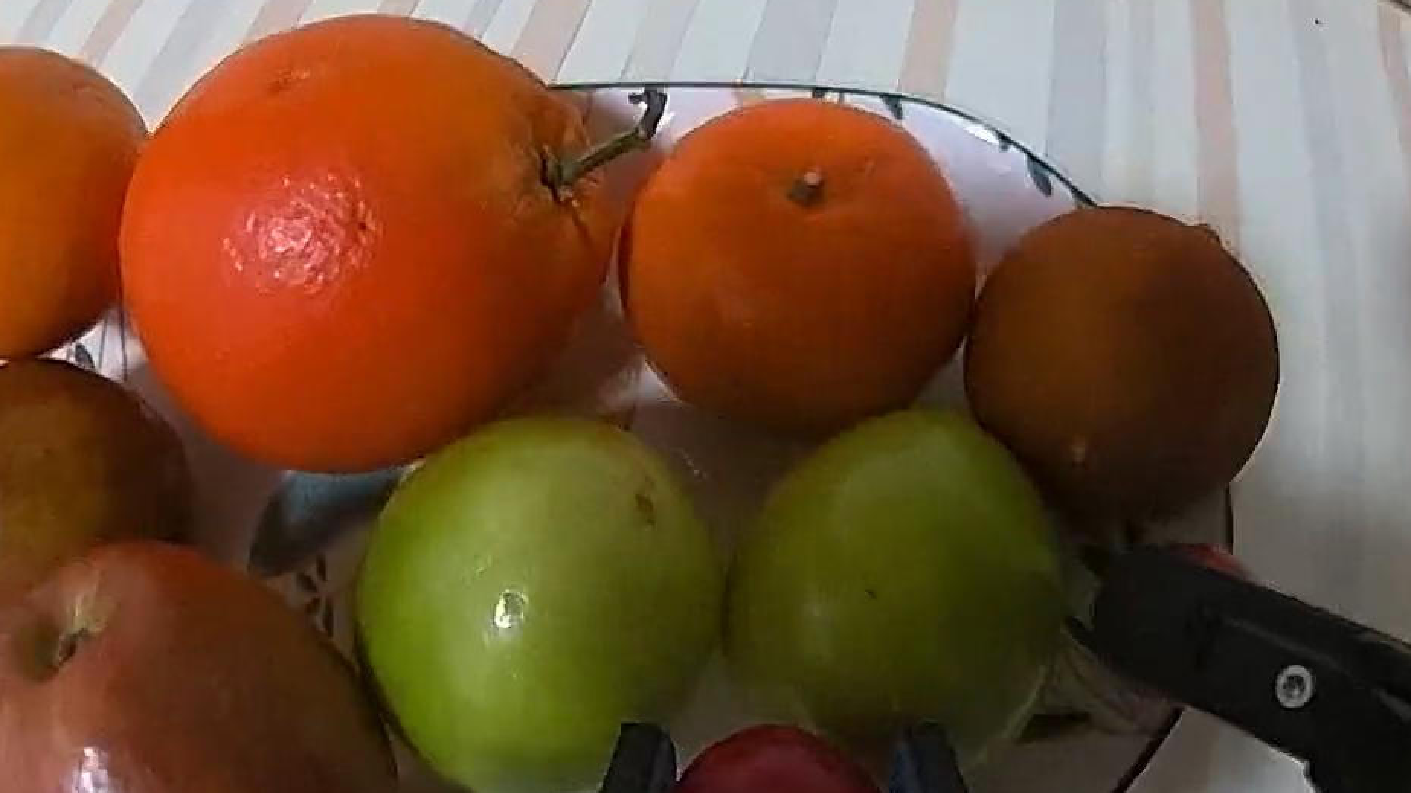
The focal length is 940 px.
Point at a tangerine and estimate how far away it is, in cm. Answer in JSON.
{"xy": [797, 243], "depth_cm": 14.0}
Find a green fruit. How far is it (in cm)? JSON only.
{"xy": [542, 587], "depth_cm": 11.8}
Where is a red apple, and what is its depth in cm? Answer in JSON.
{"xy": [177, 766], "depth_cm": 9.3}
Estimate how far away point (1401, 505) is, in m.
0.20
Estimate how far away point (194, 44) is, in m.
0.20
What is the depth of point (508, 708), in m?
0.12
